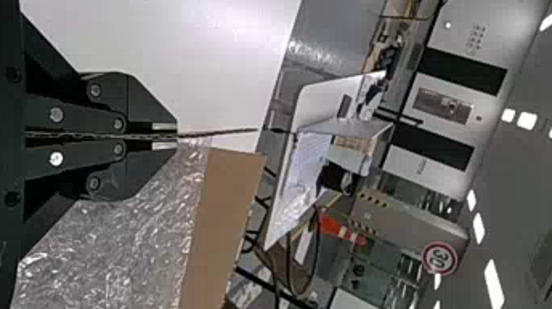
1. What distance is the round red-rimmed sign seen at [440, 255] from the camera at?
457.5 cm
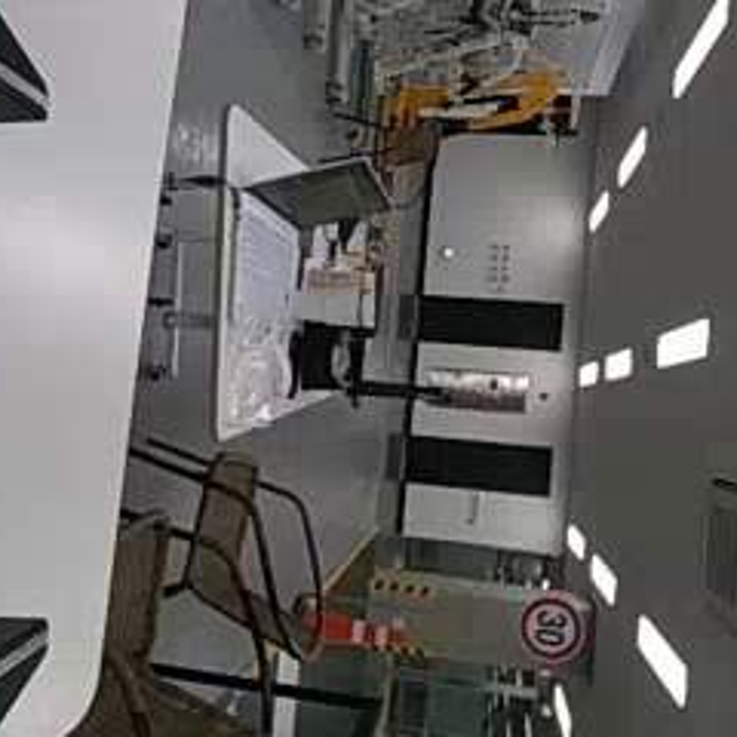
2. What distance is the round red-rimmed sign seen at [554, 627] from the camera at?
453.1 cm
